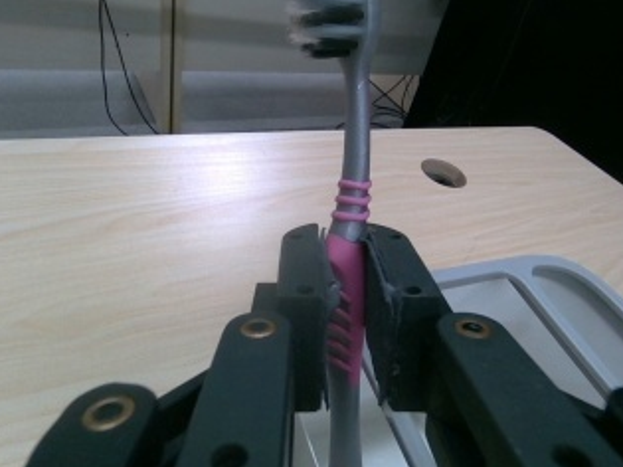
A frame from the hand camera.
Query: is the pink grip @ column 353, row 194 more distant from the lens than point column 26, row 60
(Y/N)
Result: N
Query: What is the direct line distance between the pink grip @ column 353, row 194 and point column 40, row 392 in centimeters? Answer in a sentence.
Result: The actual distance between the pink grip @ column 353, row 194 and point column 40, row 392 is close to 18.9 cm.
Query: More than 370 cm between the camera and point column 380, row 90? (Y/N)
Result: N
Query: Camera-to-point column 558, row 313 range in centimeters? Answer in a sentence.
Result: Point column 558, row 313 appears at a camera distance of 15.6 cm.
